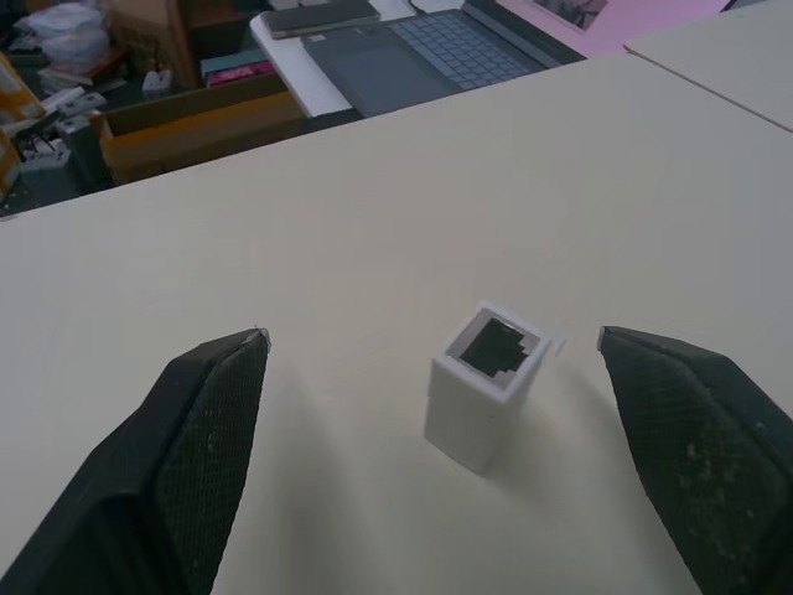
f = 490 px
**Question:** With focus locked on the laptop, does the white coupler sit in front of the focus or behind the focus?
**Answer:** in front of the focus

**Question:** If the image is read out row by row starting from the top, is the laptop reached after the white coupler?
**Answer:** no

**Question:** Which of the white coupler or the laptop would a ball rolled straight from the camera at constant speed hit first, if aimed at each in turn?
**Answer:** the white coupler

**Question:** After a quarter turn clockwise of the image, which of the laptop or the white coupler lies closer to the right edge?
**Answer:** the laptop

